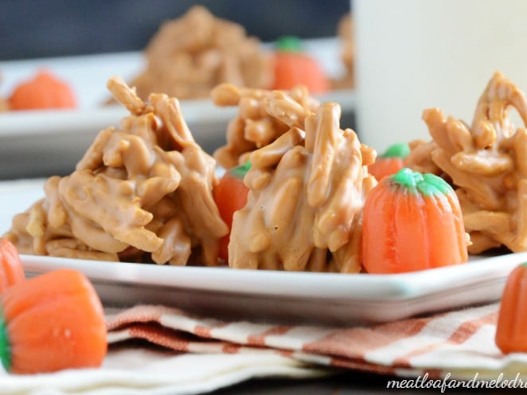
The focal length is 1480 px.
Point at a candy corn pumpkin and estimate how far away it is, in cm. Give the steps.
Location: (411, 224)
Edges: (361, 241), (460, 209)
Size in pixels = sqrt((460 - 361)^2 + (241 - 209)^2) = 104 px
True size ≈ 2.2 cm
Distance from the camera = focal length * true size / size in pixels = 1480 * 2.2 / 104 = 31.3 cm
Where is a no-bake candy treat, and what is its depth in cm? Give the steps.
Location: (131, 193)
Edges: (17, 246), (211, 157)
Size in pixels = sqrt((211 - 17)^2 + (246 - 157)^2) = 213 px
True size ≈ 5.2 cm
Distance from the camera = focal length * true size / size in pixels = 1480 * 5.2 / 213 = 36.1 cm
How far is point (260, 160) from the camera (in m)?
0.330
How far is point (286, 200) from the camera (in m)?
0.323
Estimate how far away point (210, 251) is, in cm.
36.0
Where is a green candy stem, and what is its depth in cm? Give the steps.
Location: (421, 182)
Edges: (391, 175), (453, 190)
Size in pixels = sqrt((453 - 391)^2 + (190 - 175)^2) = 64 px
True size ≈ 1.4 cm
Distance from the camera = focal length * true size / size in pixels = 1480 * 1.4 / 64 = 32.4 cm
